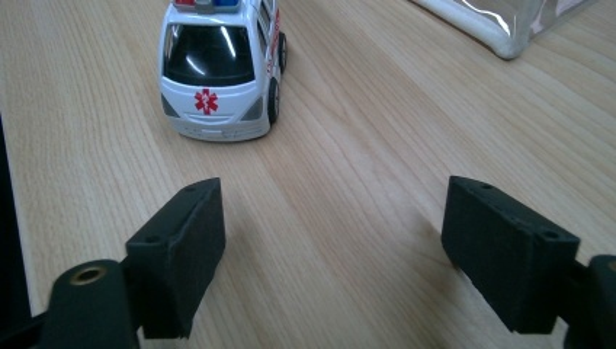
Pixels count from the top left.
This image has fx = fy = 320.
Can you tell how far the ambulance near column 220, row 64 is from the camera? Reply in plain English. -> The depth of the ambulance near column 220, row 64 is 4.2 inches.
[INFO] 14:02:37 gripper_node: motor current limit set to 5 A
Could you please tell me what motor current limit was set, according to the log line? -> The motor current limit was set to 5 A.
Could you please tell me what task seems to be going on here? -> Possibly picking up a toy vehicle
At what distance from the camera does the spot near column 501, row 22 appear? Reply in plain English. -> The spot near column 501, row 22 is at a depth of 5.6 inches.
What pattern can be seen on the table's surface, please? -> Light wood grain
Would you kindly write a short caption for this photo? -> An open black gripper hovers over a tabletop near a small toy.
Calculate the distance from the ambulance near column 220, row 64 to the spot near column 501, row 22. Reply in plain English. -> In the real scene, the ambulance near column 220, row 64 and the spot near column 501, row 22 are separated by 5.0 inches, point to point.
What distance is point column 551, row 41 from the camera at? Reply in plain English. -> The estimated depth of point column 551, row 41 from the camera is 6.1 inches.
